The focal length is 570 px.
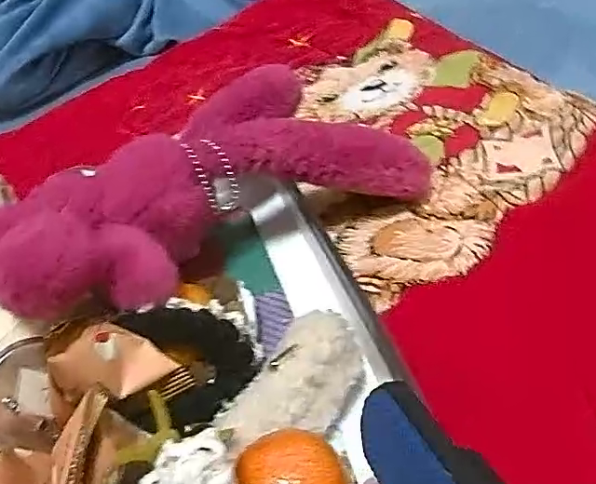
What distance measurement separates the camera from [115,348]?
19.9 cm

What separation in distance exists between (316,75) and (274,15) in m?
0.18

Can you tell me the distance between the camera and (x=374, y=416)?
116 mm

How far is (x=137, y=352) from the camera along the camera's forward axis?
8.02 inches

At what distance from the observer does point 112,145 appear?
1.593ft

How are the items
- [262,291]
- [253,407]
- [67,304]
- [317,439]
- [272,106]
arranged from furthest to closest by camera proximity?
[272,106]
[262,291]
[67,304]
[253,407]
[317,439]

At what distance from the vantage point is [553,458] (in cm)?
17.6

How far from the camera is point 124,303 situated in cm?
21.3

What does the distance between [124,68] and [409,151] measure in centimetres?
53.2

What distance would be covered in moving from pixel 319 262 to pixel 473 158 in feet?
0.38

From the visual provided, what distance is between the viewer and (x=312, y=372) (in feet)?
0.63

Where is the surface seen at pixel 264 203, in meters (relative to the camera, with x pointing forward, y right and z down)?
(0.343, -0.020, -0.023)

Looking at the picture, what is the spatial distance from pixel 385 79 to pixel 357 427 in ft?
0.98

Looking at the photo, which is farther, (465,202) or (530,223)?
(465,202)

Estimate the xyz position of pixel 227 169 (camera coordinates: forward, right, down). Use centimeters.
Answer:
(26.3, -3.2, -3.3)

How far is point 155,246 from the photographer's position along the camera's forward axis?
22.5 cm

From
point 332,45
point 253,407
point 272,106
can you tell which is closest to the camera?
point 253,407

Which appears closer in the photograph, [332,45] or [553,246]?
[553,246]

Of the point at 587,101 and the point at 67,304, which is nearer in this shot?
the point at 67,304

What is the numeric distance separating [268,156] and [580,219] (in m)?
0.16

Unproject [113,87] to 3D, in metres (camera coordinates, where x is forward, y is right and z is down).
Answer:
(0.595, -0.200, -0.172)

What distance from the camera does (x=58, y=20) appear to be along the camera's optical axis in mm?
663

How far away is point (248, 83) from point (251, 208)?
0.07 meters
